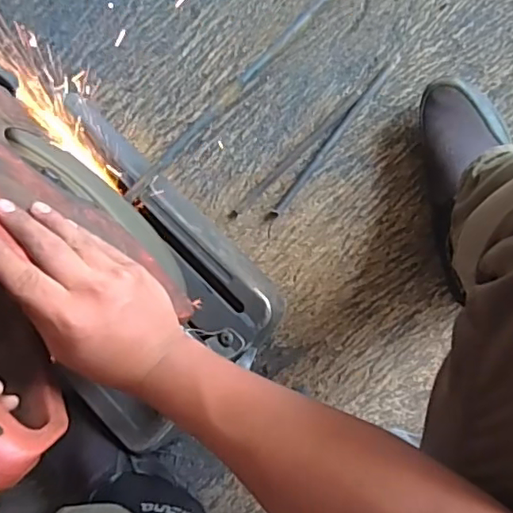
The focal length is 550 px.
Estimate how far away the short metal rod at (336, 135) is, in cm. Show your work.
Endpoints: (396, 55), (270, 220)
Real size ~ 26.8 cm
Size in pixels = sqrt((396 - 270)**2 + (220 - 55)**2) = 208 px
Depth = focal length * real size / size in pixels = 550 * 26.8 / 208 = 70.9 cm
